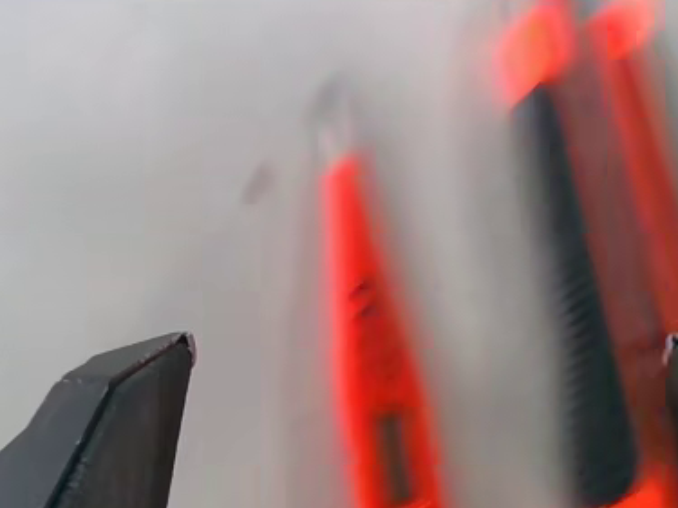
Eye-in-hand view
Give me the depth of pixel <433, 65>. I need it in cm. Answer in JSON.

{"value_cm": 13.7}

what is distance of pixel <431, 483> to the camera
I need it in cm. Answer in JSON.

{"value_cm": 11.7}

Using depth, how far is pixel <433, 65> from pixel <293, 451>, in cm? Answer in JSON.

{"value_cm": 7.6}

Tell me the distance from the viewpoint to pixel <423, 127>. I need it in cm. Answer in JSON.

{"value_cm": 13.4}

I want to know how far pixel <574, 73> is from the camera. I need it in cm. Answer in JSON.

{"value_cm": 13.3}

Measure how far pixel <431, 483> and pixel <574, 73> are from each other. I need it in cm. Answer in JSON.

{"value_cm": 8.0}

